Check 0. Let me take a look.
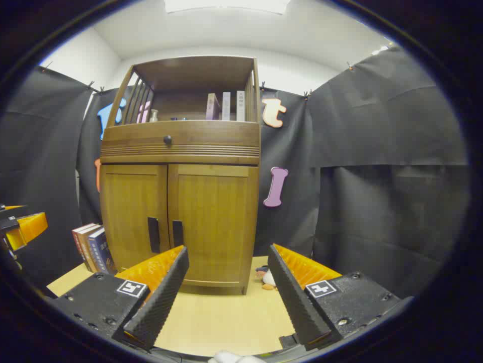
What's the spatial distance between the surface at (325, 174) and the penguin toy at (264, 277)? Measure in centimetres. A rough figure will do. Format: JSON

{"result_cm": 86}

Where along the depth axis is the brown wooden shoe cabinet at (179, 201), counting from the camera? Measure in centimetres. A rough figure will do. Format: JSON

{"result_cm": 47}

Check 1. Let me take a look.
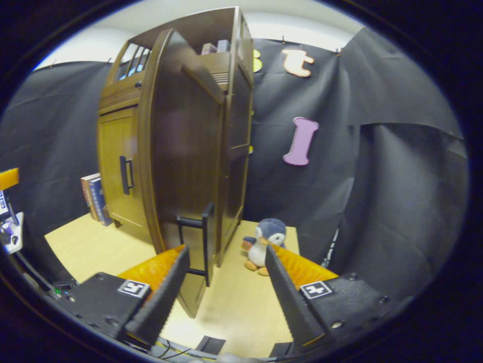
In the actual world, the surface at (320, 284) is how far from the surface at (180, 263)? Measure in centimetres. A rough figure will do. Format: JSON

{"result_cm": 10}

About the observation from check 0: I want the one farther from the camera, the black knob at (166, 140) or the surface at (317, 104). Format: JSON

{"result": "surface at (317, 104)"}

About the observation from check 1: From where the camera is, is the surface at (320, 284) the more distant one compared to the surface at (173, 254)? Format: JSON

{"result": false}

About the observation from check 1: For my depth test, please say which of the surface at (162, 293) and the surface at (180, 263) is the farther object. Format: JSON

{"result": "surface at (180, 263)"}

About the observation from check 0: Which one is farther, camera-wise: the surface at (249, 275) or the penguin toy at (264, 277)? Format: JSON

{"result": "penguin toy at (264, 277)"}

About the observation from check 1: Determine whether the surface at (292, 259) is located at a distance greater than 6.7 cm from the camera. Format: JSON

{"result": true}

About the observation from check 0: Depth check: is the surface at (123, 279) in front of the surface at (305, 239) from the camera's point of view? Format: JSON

{"result": true}

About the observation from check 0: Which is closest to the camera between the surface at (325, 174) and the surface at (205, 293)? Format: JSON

{"result": "surface at (205, 293)"}

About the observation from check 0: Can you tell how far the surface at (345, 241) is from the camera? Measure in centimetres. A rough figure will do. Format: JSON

{"result_cm": 75}

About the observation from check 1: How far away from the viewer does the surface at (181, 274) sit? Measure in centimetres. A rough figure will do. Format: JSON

{"result_cm": 9}

